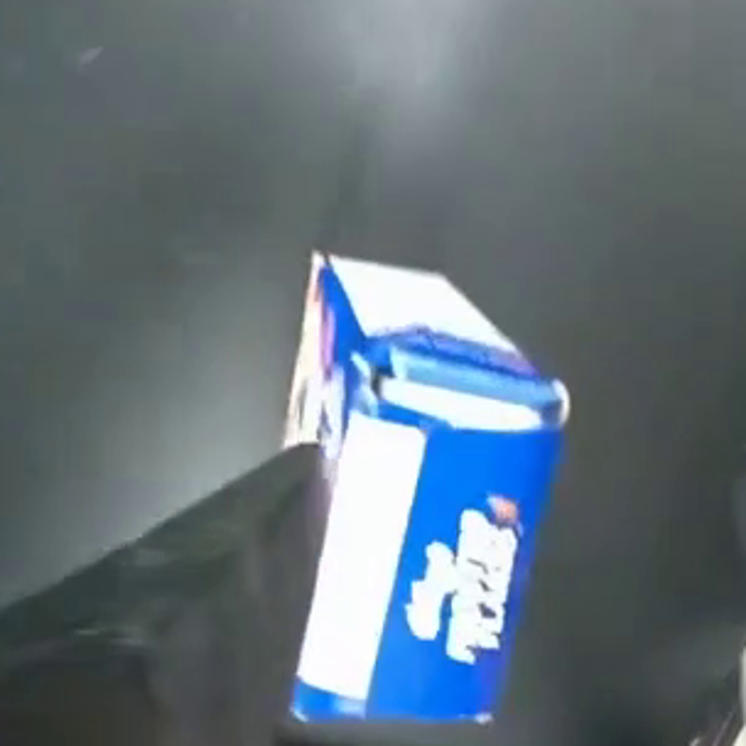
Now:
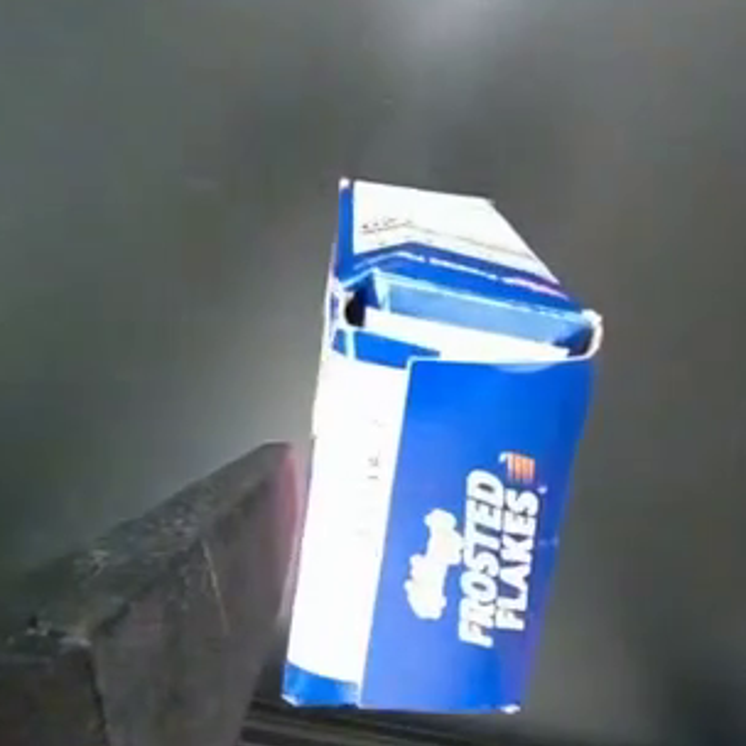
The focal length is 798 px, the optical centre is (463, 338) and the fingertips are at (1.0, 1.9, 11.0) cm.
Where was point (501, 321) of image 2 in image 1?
[488, 390]
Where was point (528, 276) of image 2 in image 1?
[504, 353]
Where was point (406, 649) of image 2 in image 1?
[405, 665]
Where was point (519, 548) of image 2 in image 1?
[499, 578]
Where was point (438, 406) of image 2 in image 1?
[445, 458]
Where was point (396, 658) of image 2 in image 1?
[397, 674]
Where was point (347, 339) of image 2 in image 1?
[370, 403]
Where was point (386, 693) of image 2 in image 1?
[387, 704]
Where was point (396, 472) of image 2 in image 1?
[410, 513]
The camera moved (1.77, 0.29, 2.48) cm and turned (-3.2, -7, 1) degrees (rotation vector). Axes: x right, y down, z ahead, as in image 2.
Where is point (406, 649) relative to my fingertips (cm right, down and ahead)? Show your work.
Same point in image 1: (405, 665)
Lens distortion: small
Corrected for the turn = (405, 665) rotated by (3.2, 7, -1) degrees = (508, 614)
Shift in x = 508 − 406 = 102 px
Pixels from centre = 508 − 463 = 45 px
Depth = (focal length × move right − pixels from centre × move ahead) / shift = (798 × 1.77 − 45 × 2.48) / 102 = (1412.46 − 111.6) / 102 = 1300.86 / 102 = 12.8 cm
Right of the camera = (x − centre x) × depth / focal length = (406 − 463) × 12.8 / 798 = -0.9 cm
Down from the camera = (y − centre y) × depth / focal length = (649 − 338) × 12.8 / 798 = 5.0 cm
From the fingertips = (right, down, depth) − fingertips = (-0.9, 5.0, 12.8) − (1.0, 1.9, 11.0) = (-1.9, 3.1, 1.8) cm
Is that point where the fingertips would close? no
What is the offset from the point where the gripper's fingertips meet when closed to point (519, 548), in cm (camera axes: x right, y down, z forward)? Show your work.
Same point in image 1: (499, 578)
Lens distortion: small
Corrected for the turn = (499, 578) rotated by (3.2, 7, -1) degrees = (600, 531)
Shift in x = 600 − 519 = 81 px
Pixels from centre = 600 − 463 = 137 px
Depth = (focal length × move right − pixels from centre × move ahead) / shift = (798 × 1.77 − 137 × 2.48) / 81 = (1412.46 − 339.76) / 81 = 1072.7 / 81 = 13.2 cm
Right of the camera = (x − centre x) × depth / focal length = (519 − 463) × 13.2 / 798 = 0.9 cm
Down from the camera = (y − centre y) × depth / focal length = (548 − 338) × 13.2 / 798 = 3.5 cm
From the fingertips = (right, down, depth) − fingertips = (0.9, 3.5, 13.2) − (1.0, 1.9, 11.0) = (-0.1, 1.6, 2.2) cm
Is that point where the fingertips would close? no
